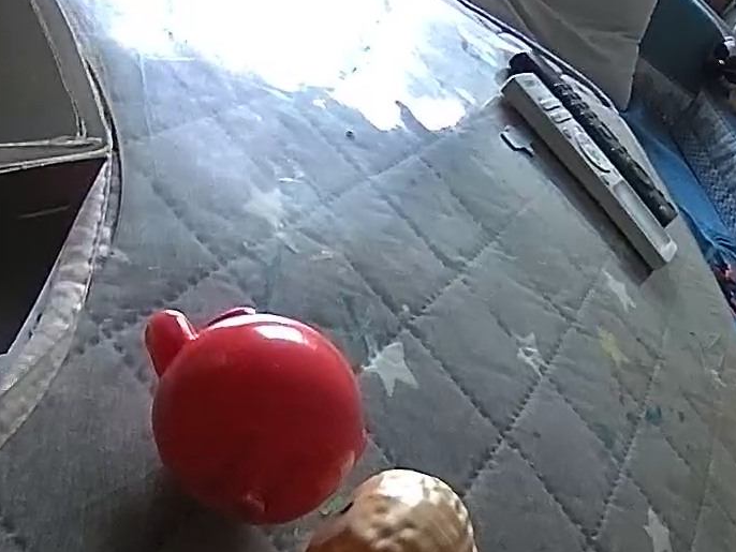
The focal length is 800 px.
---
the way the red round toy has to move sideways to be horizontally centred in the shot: right.
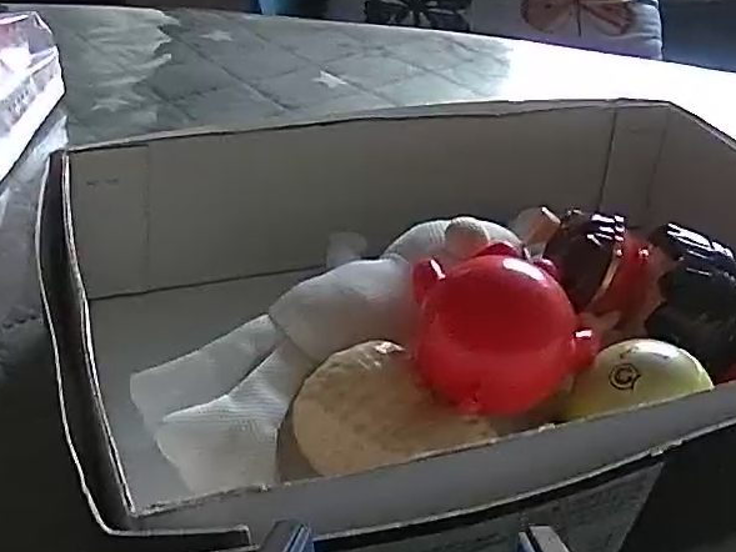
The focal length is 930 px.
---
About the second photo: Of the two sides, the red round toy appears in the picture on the right.
